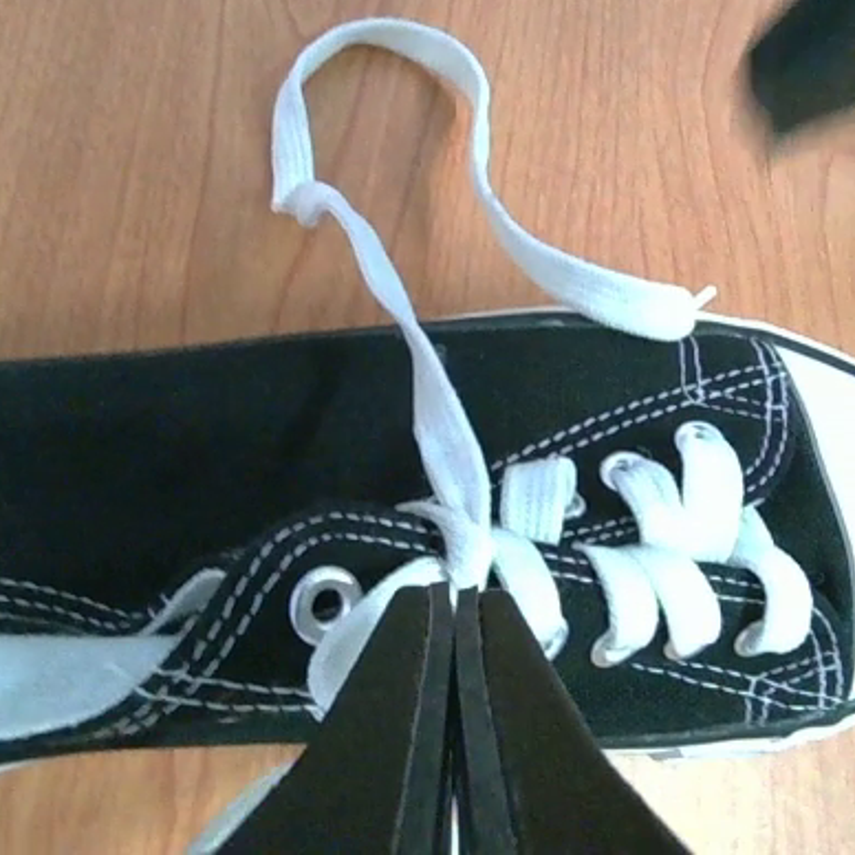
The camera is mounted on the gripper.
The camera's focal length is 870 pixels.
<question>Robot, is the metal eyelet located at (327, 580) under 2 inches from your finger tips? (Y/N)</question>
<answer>Y.</answer>
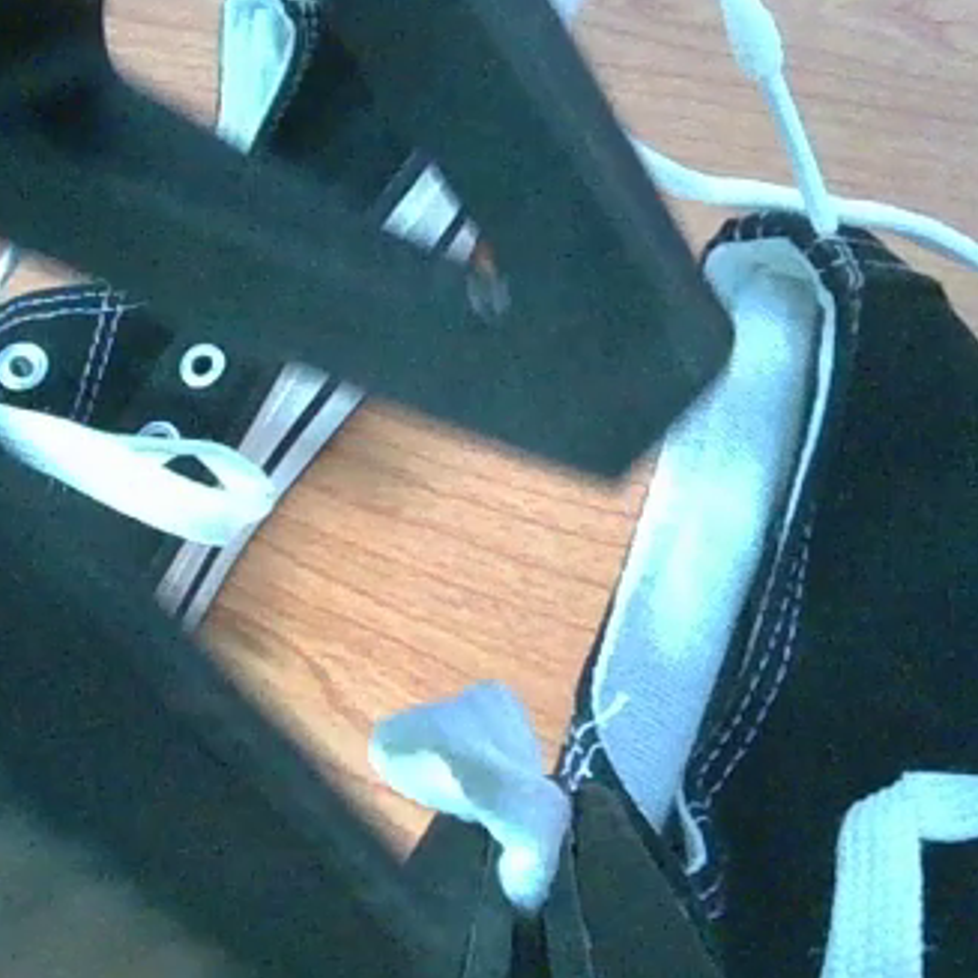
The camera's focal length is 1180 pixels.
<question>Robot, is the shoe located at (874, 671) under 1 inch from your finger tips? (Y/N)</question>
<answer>N.</answer>
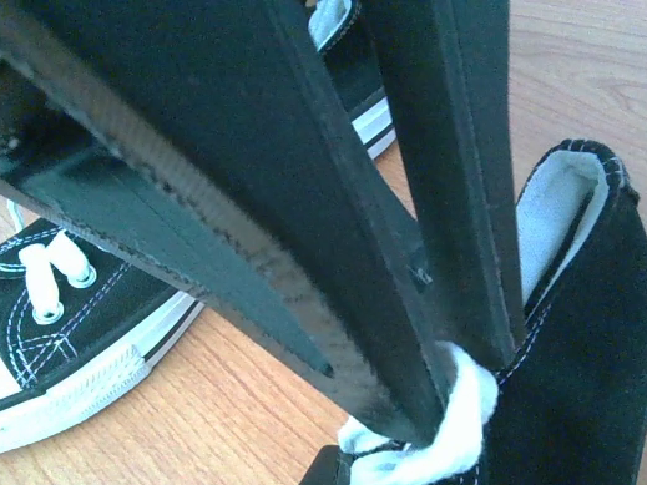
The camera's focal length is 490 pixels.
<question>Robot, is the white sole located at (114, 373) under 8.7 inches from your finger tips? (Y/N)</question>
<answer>Y.</answer>
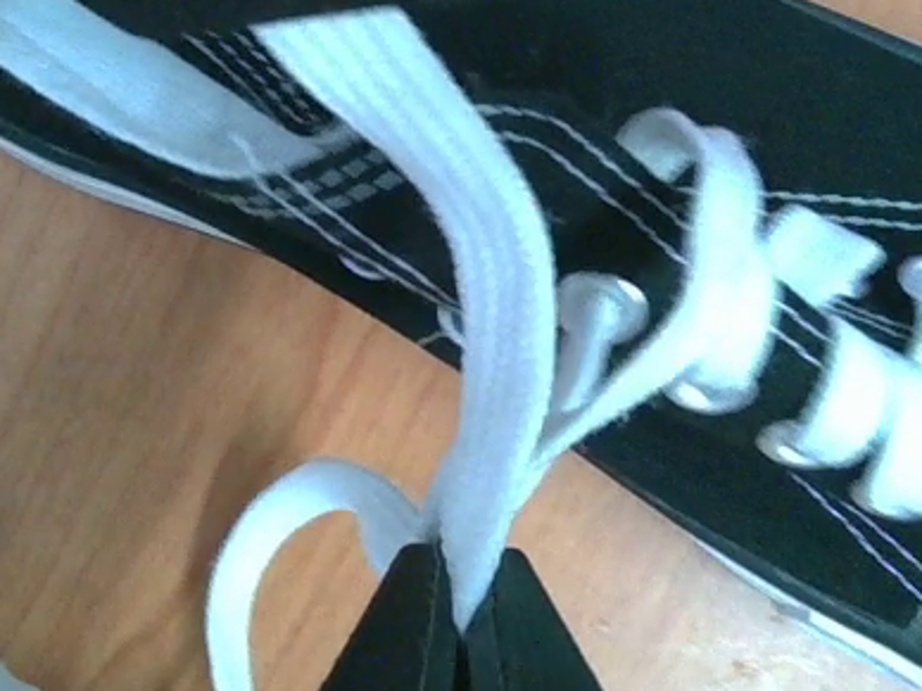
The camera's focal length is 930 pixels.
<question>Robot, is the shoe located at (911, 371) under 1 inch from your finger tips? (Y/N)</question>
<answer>N.</answer>
